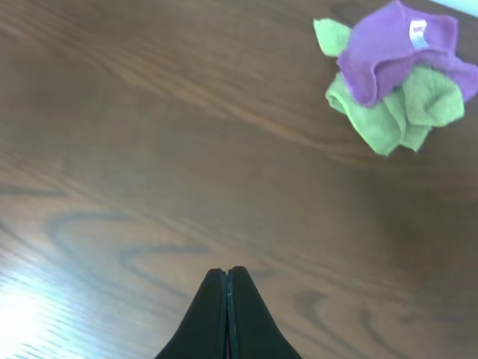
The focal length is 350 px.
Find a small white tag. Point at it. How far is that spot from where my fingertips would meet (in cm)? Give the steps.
Where the fingertips would meet: at (221, 292), depth ≈ 9.5 cm
Small white tag: at (417, 24), depth ≈ 44.9 cm
Ahead = object depth - fingertip depth = 44.9 - 9.5 = 35.4 cm
Right of the fingertips ≈ 25.8 cm
Down from the fingertips ≈ -22.1 cm
Total distance = √(ahead² + right² + down²) = √(35.4² + 25.8² + (-22.1)²) = 49.1 cm
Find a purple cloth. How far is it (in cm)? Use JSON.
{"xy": [393, 44], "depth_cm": 46.2}
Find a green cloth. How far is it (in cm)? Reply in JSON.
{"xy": [422, 105], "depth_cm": 48.5}
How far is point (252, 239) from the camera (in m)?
0.446
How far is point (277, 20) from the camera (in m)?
0.552
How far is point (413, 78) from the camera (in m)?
0.493
